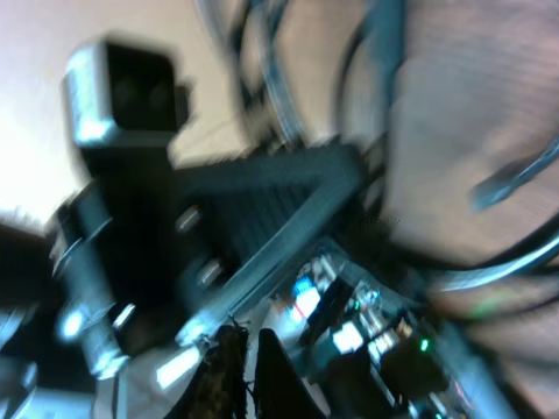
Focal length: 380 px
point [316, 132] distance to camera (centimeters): 41.5
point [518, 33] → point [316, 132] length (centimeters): 30.1
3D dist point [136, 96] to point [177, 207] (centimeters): 5.9
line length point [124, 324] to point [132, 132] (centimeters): 8.0
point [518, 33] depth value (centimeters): 11.7
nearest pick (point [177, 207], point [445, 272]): point [177, 207]
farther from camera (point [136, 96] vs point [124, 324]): point [136, 96]
